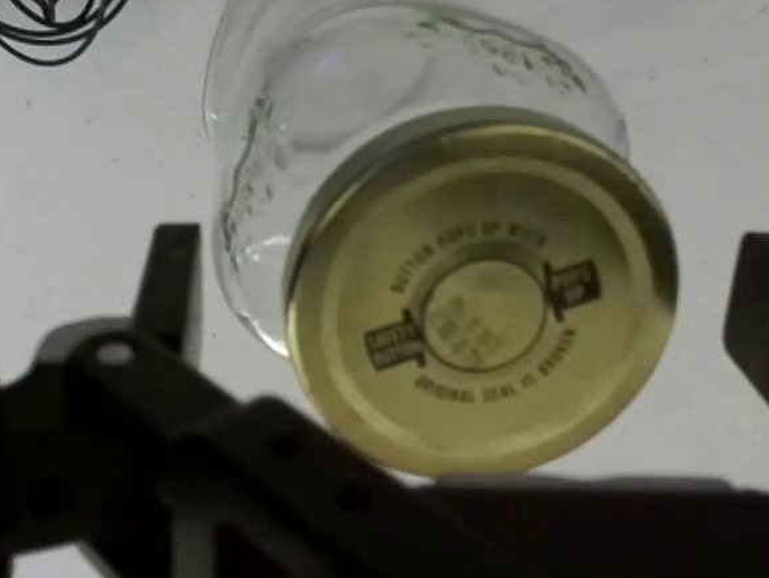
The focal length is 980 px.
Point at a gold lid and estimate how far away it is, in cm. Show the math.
Position in the image: (484, 256)
Edge pixels: (288, 299), (676, 282)
Apparent span = √((676 - 288)² + (299 - 282)²) = 388 px
Real span ≈ 6.6 cm
Depth = focal length × real span / apparent span = 980 × 6.6 / 388 = 16.7 cm
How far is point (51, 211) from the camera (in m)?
0.339
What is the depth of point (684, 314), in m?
0.377
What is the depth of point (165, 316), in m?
0.125
